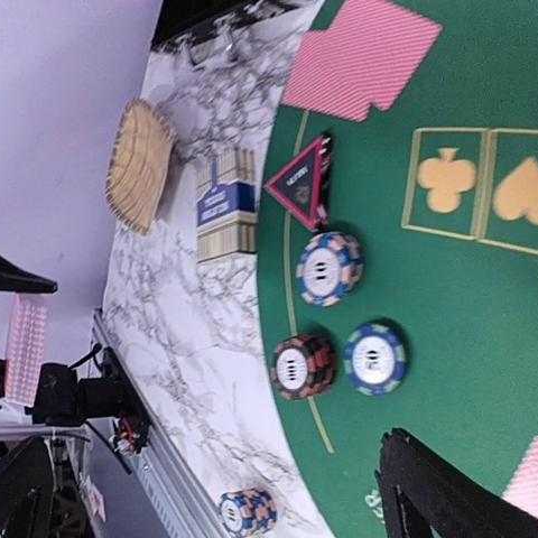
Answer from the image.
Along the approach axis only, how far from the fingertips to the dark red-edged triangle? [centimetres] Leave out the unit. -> 19
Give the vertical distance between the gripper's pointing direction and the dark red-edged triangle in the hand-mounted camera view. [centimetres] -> 4 up
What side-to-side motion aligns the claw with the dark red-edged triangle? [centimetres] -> 6 right
